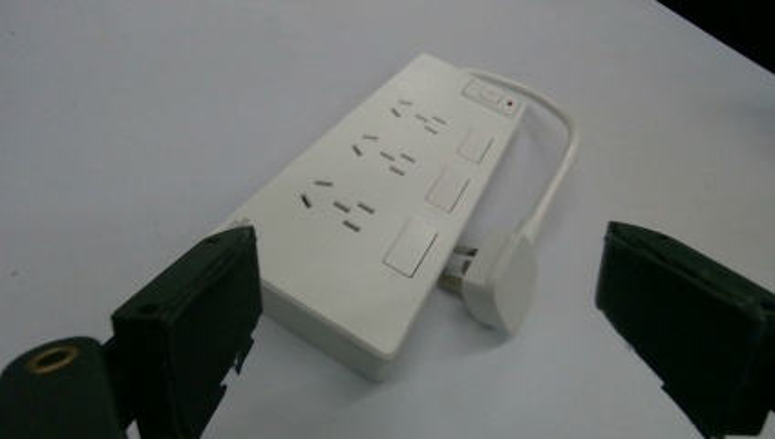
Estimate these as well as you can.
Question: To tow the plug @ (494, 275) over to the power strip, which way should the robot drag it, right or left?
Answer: Left

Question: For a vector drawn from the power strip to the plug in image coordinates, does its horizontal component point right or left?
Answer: Right

